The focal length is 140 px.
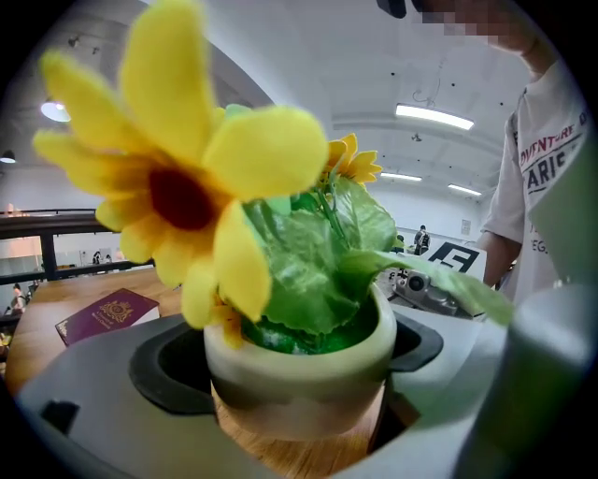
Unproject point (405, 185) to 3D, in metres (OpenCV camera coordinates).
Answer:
(3.369, -1.682, 3.581)

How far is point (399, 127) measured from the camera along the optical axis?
80.37 inches

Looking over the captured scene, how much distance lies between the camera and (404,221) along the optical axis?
379.3cm

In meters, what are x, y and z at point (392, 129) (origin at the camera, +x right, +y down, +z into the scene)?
(2.028, -2.319, 2.164)

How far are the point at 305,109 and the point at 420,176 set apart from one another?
146.32 inches

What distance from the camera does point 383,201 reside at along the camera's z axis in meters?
4.25

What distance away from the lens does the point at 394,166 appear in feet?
10.83

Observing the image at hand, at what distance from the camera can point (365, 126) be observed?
92.57 inches

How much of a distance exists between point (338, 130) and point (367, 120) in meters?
0.69

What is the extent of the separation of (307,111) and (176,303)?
253.7 cm

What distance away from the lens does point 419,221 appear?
3.40 metres

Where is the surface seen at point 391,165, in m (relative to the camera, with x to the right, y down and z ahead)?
(2.714, -2.145, 3.321)

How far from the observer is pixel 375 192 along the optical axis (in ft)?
14.47

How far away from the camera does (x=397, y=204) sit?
3883 mm

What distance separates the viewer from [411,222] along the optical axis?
3.59 meters
